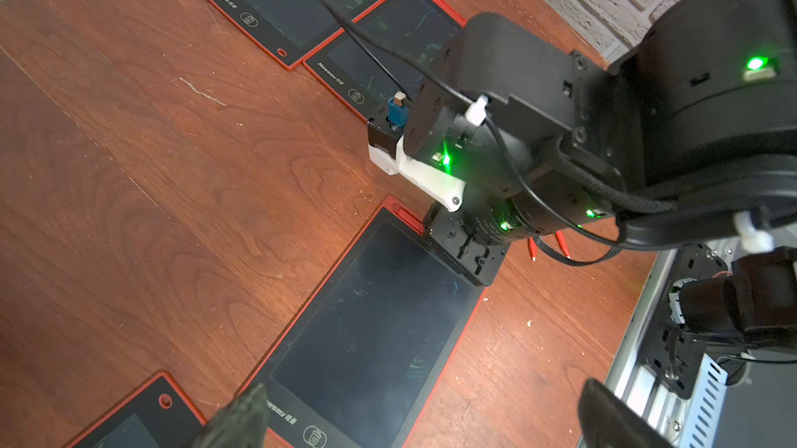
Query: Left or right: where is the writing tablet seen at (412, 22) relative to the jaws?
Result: left
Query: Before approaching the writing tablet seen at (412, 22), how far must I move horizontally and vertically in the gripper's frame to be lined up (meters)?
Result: 0.019 m to the left; 0.106 m up
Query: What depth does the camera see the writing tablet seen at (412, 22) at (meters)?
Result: approx. 0.425 m
